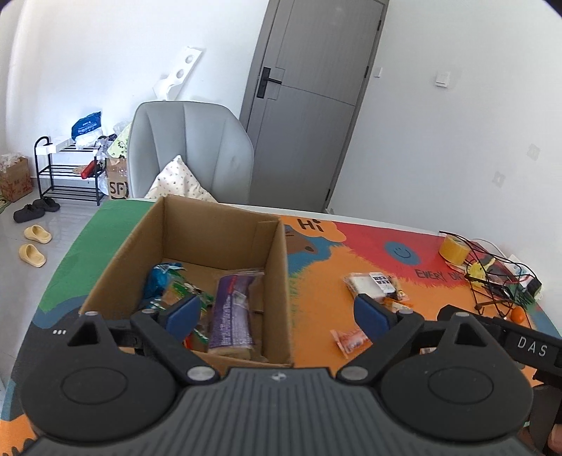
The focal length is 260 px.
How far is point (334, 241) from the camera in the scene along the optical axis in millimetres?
511

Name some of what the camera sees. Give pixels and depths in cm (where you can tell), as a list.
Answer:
- blue packet (157, 284): 25.7 cm
- grey chair (190, 150): 84.1 cm
- cardboard box (278, 267)
- dotted cushion (179, 181): 77.7 cm
- grey door (309, 104): 173.5 cm
- purple packet (232, 309): 24.7 cm

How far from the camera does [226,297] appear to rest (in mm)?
262

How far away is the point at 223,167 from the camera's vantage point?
91.2cm

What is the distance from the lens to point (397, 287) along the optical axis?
39.5 centimetres

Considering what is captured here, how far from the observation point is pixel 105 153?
1318mm

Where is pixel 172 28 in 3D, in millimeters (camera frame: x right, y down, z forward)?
(-705, -1397, 1240)

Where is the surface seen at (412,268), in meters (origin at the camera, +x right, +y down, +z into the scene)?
(0.284, 0.070, 0.496)

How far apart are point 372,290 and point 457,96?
45.37 inches

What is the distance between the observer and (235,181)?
0.929 meters

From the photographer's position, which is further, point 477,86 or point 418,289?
point 477,86

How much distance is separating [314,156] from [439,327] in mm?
2016

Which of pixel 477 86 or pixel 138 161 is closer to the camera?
pixel 138 161

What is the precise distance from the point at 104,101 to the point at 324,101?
163.8 centimetres

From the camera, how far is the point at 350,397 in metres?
0.050

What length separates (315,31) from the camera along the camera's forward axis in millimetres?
1419

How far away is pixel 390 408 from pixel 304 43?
6.522 ft

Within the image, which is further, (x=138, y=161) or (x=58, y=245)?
(x=58, y=245)
